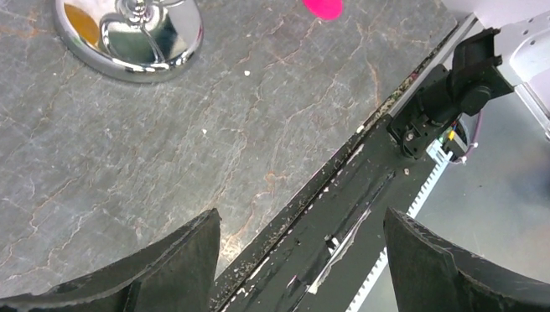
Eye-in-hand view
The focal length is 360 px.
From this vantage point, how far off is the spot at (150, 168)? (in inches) Roughly 14.9 in.
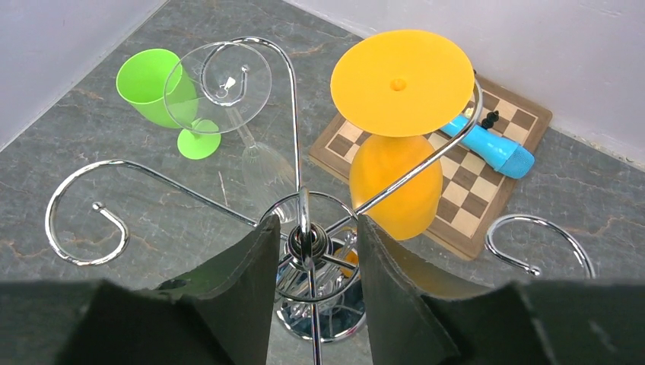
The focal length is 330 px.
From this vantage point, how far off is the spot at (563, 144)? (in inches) Roughly 21.1 in.
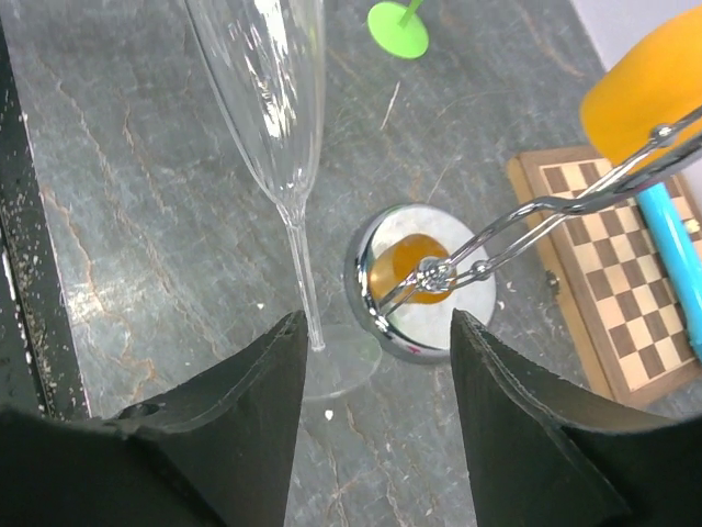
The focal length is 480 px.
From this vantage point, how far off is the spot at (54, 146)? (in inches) Roughly 14.0 in.
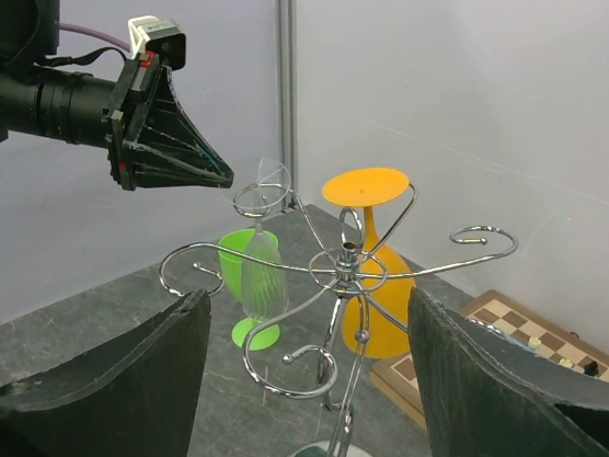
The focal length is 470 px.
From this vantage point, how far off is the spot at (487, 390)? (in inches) Roughly 3.2 in.
